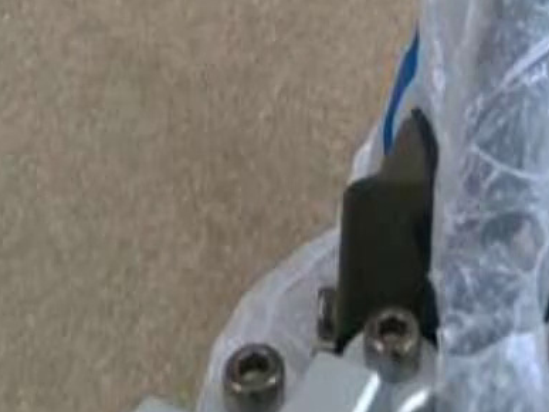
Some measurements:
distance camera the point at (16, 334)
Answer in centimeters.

34.5 centimeters

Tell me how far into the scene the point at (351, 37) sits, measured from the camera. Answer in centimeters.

41.0 centimeters

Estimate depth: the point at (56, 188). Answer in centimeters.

36.7 centimeters

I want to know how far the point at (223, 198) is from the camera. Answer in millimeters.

374 millimeters

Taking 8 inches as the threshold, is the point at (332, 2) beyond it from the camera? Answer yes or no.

Yes

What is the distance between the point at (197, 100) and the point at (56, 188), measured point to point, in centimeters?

8.0 centimeters

